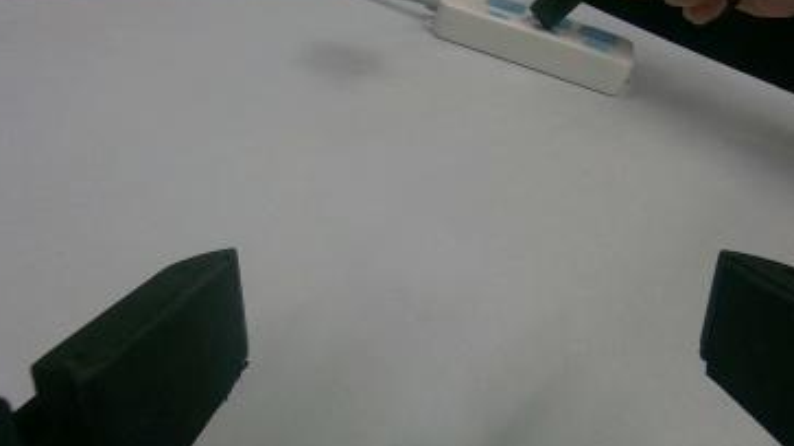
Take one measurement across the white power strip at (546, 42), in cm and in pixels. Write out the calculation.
True size ≈ 16.3 cm
Edge pixels: (437, 6), (630, 70)
Size in pixels = sqrt((630 - 437)^2 + (70 - 6)^2) = 203 px
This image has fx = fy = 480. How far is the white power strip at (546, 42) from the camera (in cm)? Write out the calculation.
Depth = focal length * true size / size in pixels = 480 * 16.3 / 203 = 38.5 cm
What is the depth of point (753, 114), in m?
0.416
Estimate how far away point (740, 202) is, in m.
0.303
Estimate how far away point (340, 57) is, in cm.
33.8
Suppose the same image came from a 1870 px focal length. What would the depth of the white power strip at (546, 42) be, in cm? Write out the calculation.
Depth = focal length * true size / size in pixels = 1870 * 16.3 / 203 = 150.2 cm
